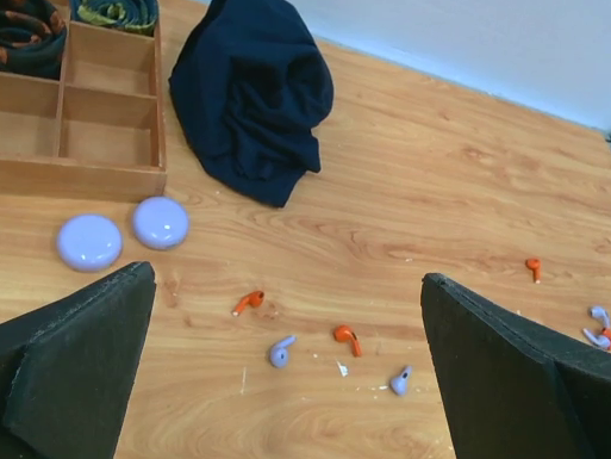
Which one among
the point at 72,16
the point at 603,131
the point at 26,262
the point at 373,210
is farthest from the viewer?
the point at 603,131

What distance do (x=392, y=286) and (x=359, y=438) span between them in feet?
0.523

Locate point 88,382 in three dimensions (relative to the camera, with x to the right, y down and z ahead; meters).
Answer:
(-0.049, 0.035, 0.104)

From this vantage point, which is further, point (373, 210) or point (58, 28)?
point (373, 210)

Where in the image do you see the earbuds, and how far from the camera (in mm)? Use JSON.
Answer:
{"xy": [249, 303], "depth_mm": 417}

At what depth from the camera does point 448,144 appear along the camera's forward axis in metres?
0.674

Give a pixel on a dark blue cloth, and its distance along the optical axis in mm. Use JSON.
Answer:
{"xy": [251, 91], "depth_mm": 454}

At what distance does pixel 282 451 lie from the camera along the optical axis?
365 mm

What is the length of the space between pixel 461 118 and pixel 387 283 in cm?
36.0

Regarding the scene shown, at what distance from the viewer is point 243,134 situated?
0.462 m

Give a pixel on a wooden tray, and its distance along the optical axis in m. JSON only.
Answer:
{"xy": [30, 172], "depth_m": 0.357}

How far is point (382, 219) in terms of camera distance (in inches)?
21.32

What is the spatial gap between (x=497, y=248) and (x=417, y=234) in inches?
4.84

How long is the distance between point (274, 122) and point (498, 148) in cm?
42.1

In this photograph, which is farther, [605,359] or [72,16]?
[72,16]

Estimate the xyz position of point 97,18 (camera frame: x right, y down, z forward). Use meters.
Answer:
(-0.207, -0.209, 0.445)

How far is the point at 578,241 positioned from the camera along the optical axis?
68.2 centimetres

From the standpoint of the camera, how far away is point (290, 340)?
0.410m

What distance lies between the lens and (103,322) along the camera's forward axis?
0.365ft

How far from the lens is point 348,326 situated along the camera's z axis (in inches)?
17.65
